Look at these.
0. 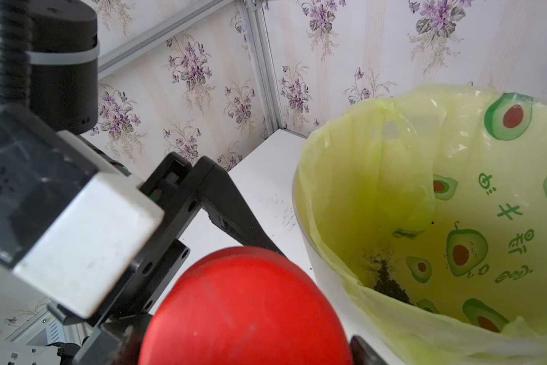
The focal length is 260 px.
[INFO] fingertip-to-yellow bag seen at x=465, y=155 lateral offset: right: 263 mm
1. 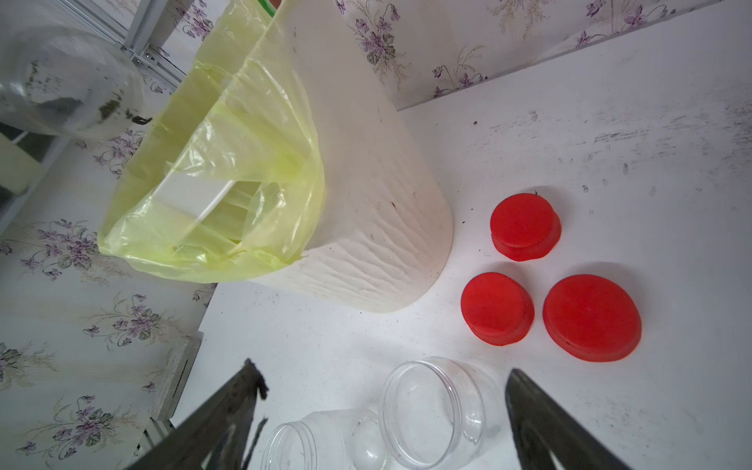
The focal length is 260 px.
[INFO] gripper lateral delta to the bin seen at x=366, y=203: left: 12 mm
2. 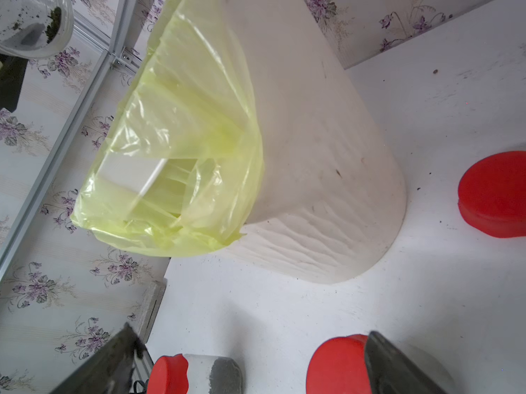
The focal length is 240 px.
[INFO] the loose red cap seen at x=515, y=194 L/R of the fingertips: right
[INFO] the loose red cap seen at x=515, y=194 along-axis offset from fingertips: 124 mm
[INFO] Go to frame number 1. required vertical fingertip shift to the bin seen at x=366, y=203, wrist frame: up: 12 mm
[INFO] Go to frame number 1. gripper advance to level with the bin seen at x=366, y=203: 142 mm
